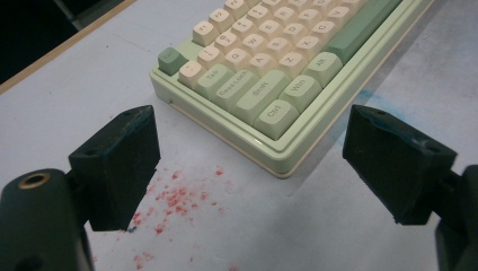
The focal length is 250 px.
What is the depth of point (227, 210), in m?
0.145
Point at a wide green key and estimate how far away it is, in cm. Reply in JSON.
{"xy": [351, 37], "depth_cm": 16.0}
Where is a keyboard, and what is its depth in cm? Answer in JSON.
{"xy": [274, 63], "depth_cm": 16.8}
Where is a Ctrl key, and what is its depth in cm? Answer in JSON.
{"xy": [276, 119], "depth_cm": 13.7}
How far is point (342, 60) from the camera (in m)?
0.157
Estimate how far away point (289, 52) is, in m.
0.172
